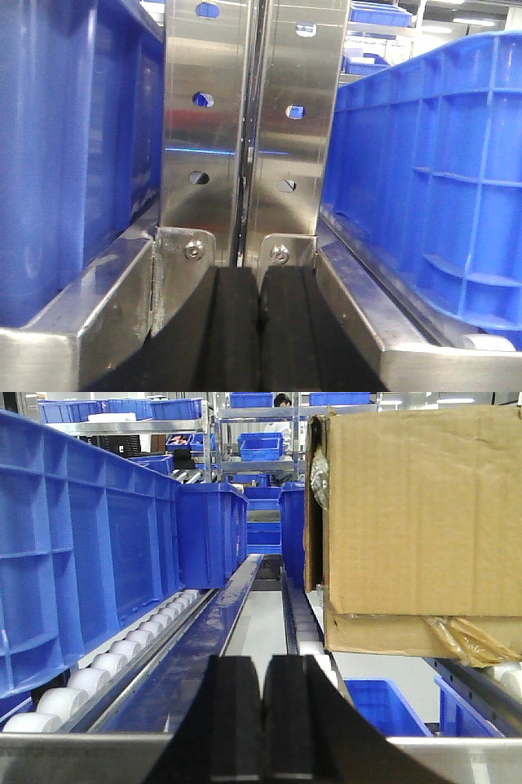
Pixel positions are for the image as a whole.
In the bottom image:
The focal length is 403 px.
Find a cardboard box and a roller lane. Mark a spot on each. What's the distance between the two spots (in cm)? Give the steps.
Cardboard box: at (416, 523), depth ≈ 31.4 cm
Roller lane: at (123, 662), depth ≈ 34.0 cm
Gap across the image ≈ 26.1 cm
Depth gap = 34.0 − 31.4 = 2.6 cm
Total distance = √(gap across the image² + depth gap²) = √(26.1² + 2.6²) = 26.2 cm
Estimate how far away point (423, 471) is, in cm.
31.0
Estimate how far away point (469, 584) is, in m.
0.314
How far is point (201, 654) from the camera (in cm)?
33.0
